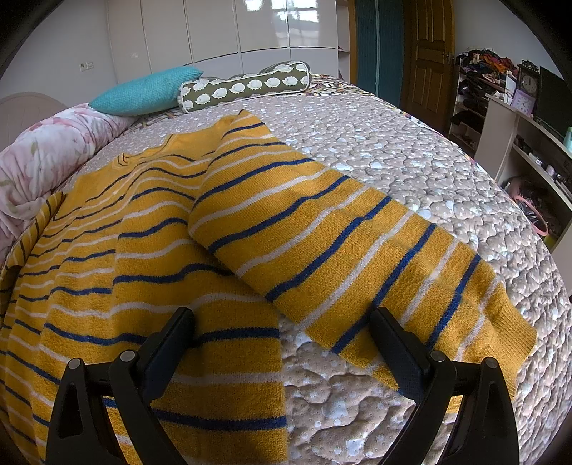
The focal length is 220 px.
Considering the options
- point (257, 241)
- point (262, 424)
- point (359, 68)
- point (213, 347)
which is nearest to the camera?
point (262, 424)

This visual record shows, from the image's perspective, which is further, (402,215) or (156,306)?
(402,215)

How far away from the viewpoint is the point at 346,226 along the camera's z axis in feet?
0.45

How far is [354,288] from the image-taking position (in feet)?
0.37

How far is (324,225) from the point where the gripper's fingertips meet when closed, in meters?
0.06

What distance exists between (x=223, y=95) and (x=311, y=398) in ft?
2.33

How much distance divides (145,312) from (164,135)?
445 mm

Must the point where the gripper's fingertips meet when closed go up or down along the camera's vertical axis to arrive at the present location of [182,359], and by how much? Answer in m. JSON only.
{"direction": "down", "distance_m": 0.020}

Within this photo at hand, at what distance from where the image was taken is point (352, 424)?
0.07m

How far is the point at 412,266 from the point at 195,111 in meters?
0.65

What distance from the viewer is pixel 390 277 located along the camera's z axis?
0.11 m

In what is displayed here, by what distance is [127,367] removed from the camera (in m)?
0.06

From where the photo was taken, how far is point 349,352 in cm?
9.4

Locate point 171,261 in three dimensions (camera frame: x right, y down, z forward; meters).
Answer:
(-0.069, 0.010, 0.125)

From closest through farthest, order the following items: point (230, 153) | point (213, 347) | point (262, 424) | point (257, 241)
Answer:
point (262, 424) < point (213, 347) < point (257, 241) < point (230, 153)

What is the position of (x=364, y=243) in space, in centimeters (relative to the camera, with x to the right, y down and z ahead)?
(5.1, -0.2, 12.9)

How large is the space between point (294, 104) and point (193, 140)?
0.893ft

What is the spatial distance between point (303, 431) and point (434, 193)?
0.721 ft

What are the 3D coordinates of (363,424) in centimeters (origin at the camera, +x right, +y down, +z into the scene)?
(3.8, 8.4, 7.3)

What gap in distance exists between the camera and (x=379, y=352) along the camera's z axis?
0.09 meters

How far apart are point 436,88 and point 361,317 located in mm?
2867

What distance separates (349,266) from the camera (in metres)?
0.12

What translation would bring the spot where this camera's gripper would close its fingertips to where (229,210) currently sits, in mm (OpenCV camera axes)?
(-35, -60, 11)

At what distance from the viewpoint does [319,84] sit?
0.69 metres

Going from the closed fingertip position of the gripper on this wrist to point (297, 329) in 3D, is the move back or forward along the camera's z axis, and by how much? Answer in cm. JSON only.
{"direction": "back", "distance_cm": 1.9}

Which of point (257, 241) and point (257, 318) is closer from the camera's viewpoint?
point (257, 318)
